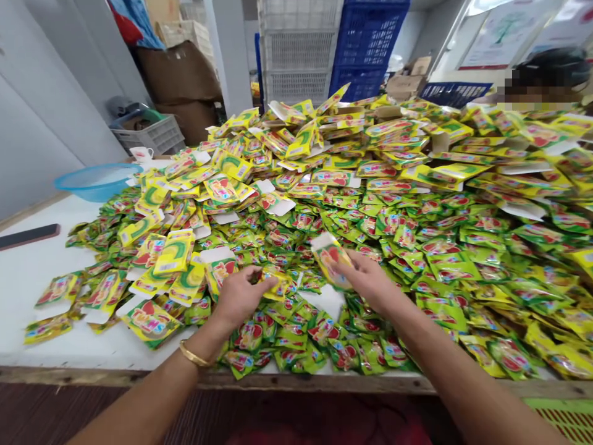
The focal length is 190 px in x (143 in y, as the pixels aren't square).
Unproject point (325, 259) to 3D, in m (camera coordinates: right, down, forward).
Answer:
(0.048, 0.084, 0.338)

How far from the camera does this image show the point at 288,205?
44.0 cm

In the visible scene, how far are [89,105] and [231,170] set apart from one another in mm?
1680

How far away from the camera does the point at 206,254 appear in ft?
1.088

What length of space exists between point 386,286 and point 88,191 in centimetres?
100.5

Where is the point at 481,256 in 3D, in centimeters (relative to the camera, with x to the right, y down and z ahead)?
(30.8, 7.5, 36.1)

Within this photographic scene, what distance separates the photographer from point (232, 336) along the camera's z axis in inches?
12.61

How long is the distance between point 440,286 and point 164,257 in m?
0.494

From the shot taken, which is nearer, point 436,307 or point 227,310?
point 227,310

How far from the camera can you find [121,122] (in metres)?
1.356

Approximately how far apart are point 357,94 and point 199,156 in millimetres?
2671

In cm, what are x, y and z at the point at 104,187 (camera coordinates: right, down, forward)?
(-70.5, -17.0, 63.9)

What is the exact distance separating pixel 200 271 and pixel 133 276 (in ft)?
0.430

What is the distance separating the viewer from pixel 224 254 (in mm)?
350

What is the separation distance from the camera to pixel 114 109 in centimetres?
129.8

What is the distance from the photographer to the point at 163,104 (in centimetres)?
177.1

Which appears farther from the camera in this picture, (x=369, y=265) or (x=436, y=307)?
(x=436, y=307)

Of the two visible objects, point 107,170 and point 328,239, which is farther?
point 107,170

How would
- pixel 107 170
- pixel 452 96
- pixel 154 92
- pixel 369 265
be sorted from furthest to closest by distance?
pixel 452 96 → pixel 154 92 → pixel 107 170 → pixel 369 265

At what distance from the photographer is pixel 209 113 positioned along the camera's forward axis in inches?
78.74

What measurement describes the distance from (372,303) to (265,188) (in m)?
0.355

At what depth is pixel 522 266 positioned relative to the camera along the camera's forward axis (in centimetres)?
40.4

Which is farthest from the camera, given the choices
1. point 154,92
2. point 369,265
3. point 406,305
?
point 154,92
